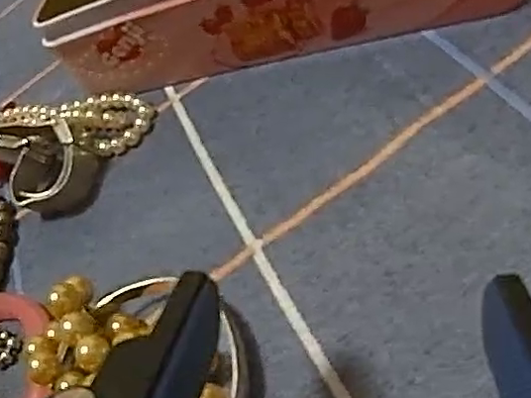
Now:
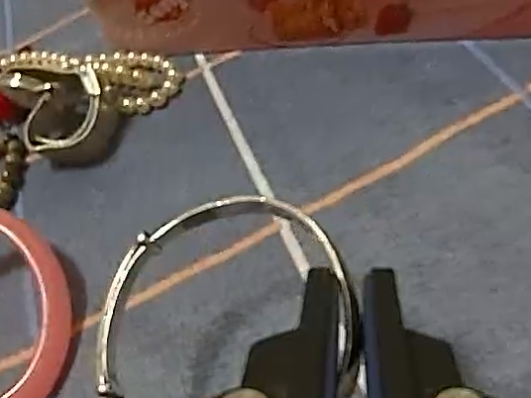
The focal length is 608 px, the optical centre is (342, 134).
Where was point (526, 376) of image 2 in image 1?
hidden
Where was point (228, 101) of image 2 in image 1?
[197, 130]
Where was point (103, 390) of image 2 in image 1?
out of view
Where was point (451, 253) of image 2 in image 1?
[423, 257]
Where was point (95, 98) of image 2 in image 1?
[69, 146]
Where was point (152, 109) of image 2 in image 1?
[127, 148]
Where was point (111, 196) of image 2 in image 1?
[96, 240]
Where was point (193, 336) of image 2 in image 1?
hidden
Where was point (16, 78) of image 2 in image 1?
out of view
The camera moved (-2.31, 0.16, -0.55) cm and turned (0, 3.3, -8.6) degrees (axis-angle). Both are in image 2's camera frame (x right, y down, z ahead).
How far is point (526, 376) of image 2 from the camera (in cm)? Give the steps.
Same point in image 1: hidden, so can't triangulate
Depth by eye ≈ 14.0 cm
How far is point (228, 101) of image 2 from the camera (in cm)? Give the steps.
Same point in image 1: (197, 130)
Lens distortion: small
Without the rotation = (197, 130) rotated by (0, -3.3, 8.6) degrees = (162, 105)
Shift in x = 162 - 228 = -66 px
Pixels from centre = 162 - 342 = -180 px
Depth = (focal length × move right - pixels from centre × move ahead) / shift = (608 × (-2.31) - (-180) × (-0.55)) / (-66) = (-1404.48 - 99) / (-66) = -1503.48 / (-66) = 22.8 cm
